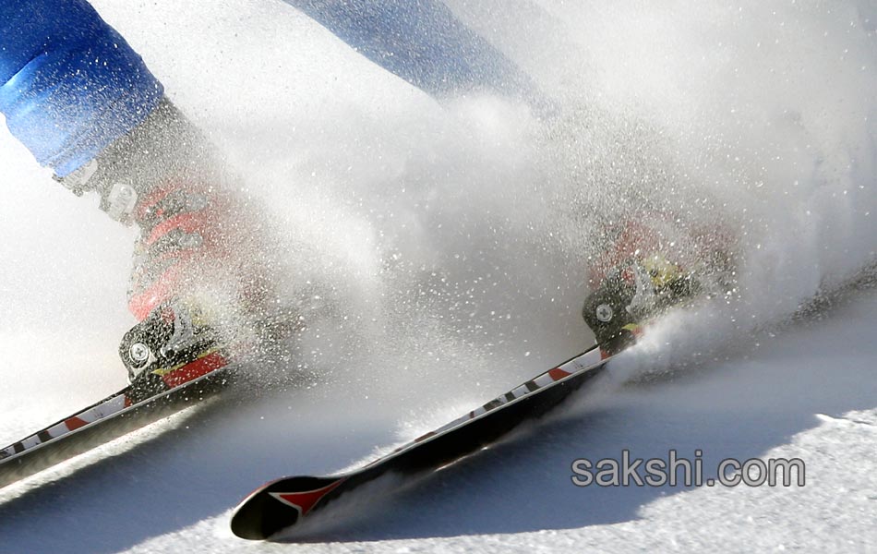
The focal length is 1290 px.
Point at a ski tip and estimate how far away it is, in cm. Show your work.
Position in the image: (280, 505)
Endpoints: (232, 528), (343, 477)
Apparent size = √((343 − 232)² + (528 − 477)²) = 122 px
Actual size ≈ 19.1 cm
Distance = focal length × actual size ÷ apparent size = 1290 × 19.1 ÷ 122 = 202.0 cm
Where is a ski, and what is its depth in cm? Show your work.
Position in the image: (416, 451)
Endpoints: (234, 529), (607, 360)
Apparent size = √((607 − 234)² + (529 − 360)²) = 409 px
Actual size ≈ 69.6 cm
Distance = focal length × actual size ÷ apparent size = 1290 × 69.6 ÷ 409 = 219.5 cm
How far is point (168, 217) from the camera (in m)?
2.797
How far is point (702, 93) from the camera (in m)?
3.183
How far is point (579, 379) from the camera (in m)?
2.418
